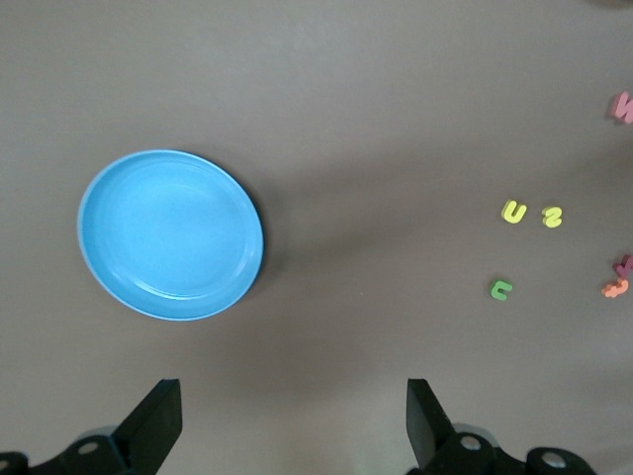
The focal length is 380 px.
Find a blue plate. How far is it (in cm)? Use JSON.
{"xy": [170, 233], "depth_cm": 43.6}
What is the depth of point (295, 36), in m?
0.382
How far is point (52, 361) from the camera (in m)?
0.486
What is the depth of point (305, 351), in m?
0.501
